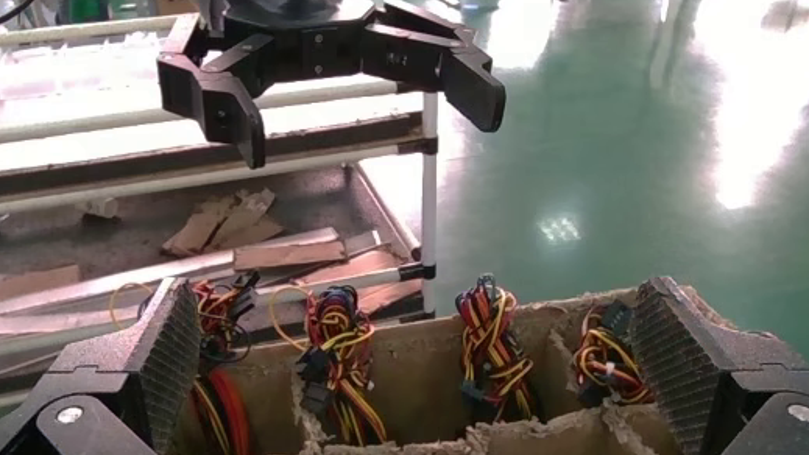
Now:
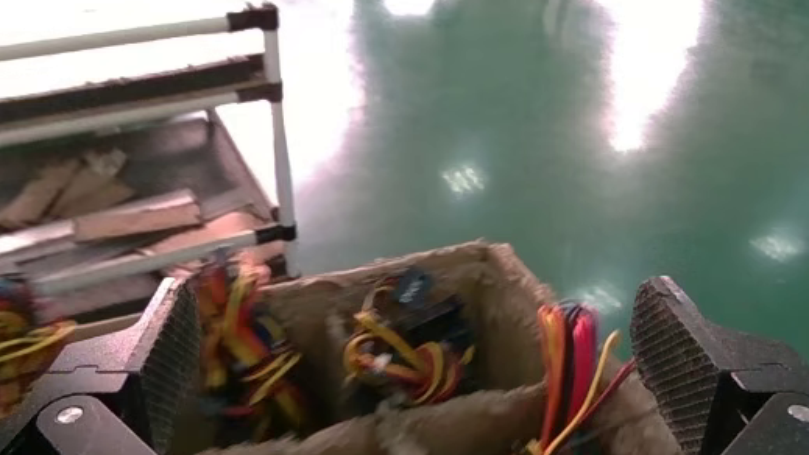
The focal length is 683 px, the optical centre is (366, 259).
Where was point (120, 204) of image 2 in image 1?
[272, 239]
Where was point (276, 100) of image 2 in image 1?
[431, 153]
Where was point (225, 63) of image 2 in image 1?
[388, 119]
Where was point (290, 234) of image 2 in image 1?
[430, 273]
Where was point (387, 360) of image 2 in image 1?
[613, 367]
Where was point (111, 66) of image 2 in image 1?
[292, 120]
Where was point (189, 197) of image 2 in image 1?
[332, 235]
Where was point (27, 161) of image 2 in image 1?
[189, 196]
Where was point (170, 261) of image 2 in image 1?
[321, 291]
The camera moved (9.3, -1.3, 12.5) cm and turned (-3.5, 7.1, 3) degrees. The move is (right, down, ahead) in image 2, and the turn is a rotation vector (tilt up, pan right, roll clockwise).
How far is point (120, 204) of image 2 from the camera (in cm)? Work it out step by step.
In image 1: (272, 239)
Lens distortion: small
With the camera's turn undone = (272, 239) rotated by (3.5, -7.1, -3) degrees = (181, 203)
Parallax in x = 181 - 120 = 61 px
Pixels from centre = 181 - 366 = -185 px
Depth = (focal length * move right - pixels from centre * move ahead) / parallax = (683 * 9.3 - (-185) * 12.5) / 61 = (6351.9 - (-2312.5)) / 61 = 8664.4 / 61 = 142.0 cm
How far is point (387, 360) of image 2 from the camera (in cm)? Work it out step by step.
In image 1: (613, 367)
Lens distortion: small
With the camera's turn undone = (613, 367) rotated by (3.5, -7.1, -3) degrees = (524, 311)
Parallax in x = 524 - 387 = 137 px
Pixels from centre = 524 - 366 = 158 px
Depth = (focal length * move right - pixels from centre * move ahead) / parallax = (683 * 9.3 - 158 * 12.5) / 137 = (6351.9 - 1975) / 137 = 4376.9 / 137 = 31.9 cm
